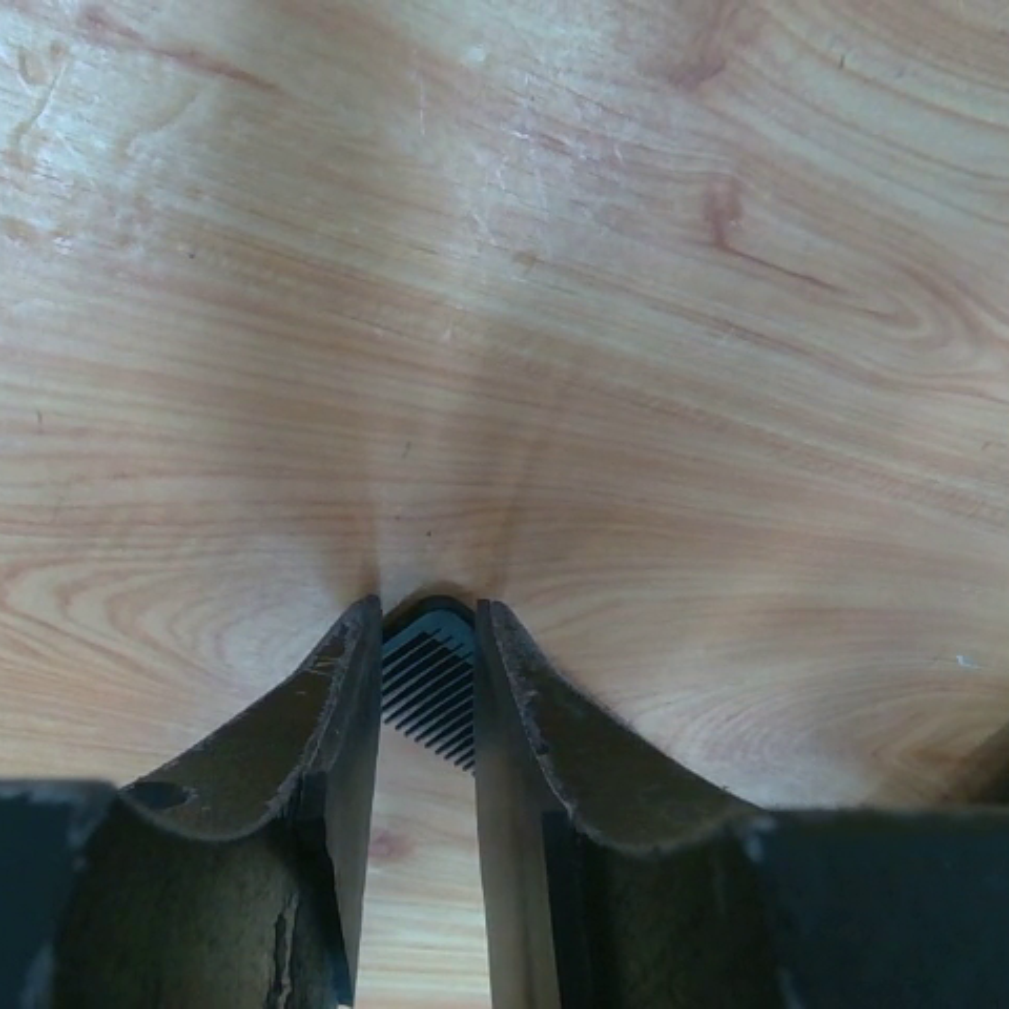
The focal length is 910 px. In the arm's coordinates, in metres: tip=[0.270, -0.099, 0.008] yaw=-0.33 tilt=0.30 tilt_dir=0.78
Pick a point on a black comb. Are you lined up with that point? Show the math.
Black comb: at (427, 635)
Where the gripper would land: (425, 616)
Error right in the image ≈ 0.001 m
Error up in the image ≈ -0.005 m
Image right, in the arm's axes = (cos(yaw), sin(yaw)) = (cos(-0.33), sin(-0.33)) = (0.946, -0.324)
Image up, in the arm's axes = (-sin(yaw), cos(yaw)) = (0.324, 0.946)
Move = error right × image right + error up × image up = 0.001 × (0.946, -0.324) + (-0.005) × (0.324, 0.946) = (-0.001, -0.005) m
Goal = tip + move = (0.270, -0.099) + (-0.001, -0.005) = (0.269, -0.104) m
Distance to move = √((-0.001)² + (-0.005)²) = 0.005 m
Lined up (within 0.02 m)? 0.005 < 0.02, so yes
